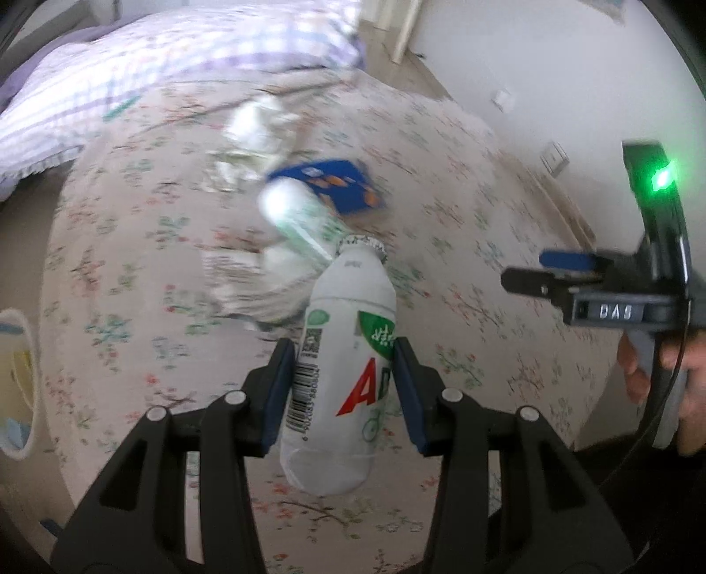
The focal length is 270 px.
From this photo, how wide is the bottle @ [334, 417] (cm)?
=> 3.8 centimetres
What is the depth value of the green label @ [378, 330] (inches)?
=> 4.2 inches
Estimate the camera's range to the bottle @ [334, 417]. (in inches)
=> 3.6 inches
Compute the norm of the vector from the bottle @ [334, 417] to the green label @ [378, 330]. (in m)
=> 0.038 metres
